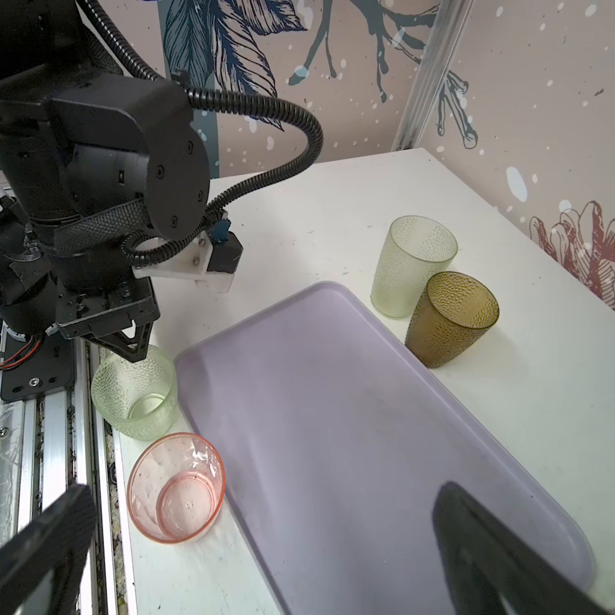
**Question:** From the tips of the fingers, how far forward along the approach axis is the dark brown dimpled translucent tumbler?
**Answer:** Roughly 10.0 inches ahead of the tips.

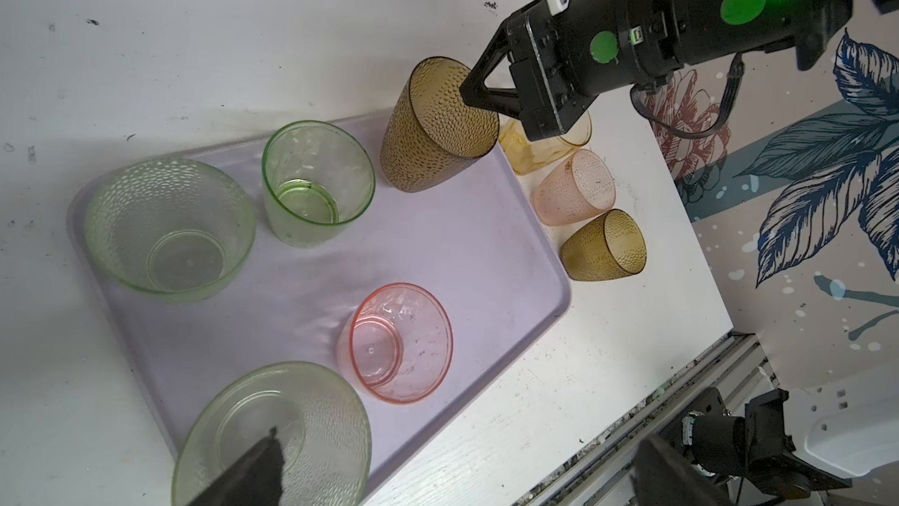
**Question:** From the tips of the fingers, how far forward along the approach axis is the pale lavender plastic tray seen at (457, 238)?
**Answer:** Roughly 11.3 inches ahead of the tips.

